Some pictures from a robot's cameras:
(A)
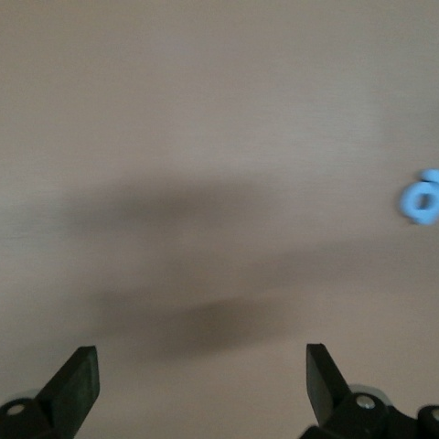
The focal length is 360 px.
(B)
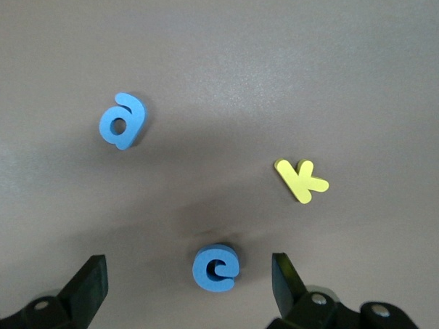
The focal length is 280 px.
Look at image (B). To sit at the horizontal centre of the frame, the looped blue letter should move right.
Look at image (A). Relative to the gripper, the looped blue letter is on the right.
